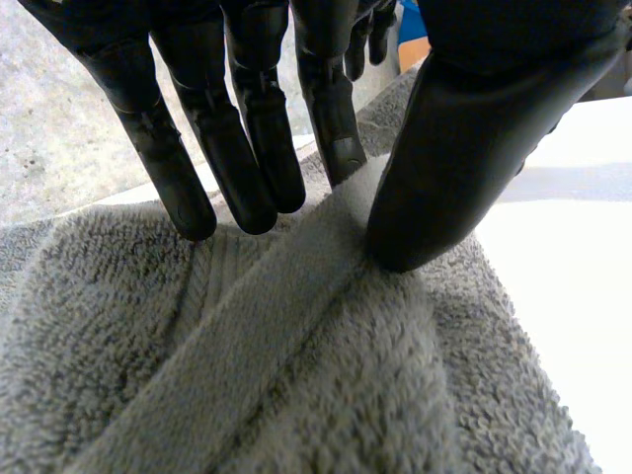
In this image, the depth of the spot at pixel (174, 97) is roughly 65.9 cm.
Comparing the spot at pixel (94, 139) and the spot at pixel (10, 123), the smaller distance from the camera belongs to the spot at pixel (10, 123).
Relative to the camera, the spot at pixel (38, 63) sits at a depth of 51.5 cm.
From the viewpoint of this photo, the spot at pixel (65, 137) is 54.6 cm away.
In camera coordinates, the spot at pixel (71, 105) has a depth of 54.7 cm.
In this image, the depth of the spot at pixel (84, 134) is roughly 56.3 cm.
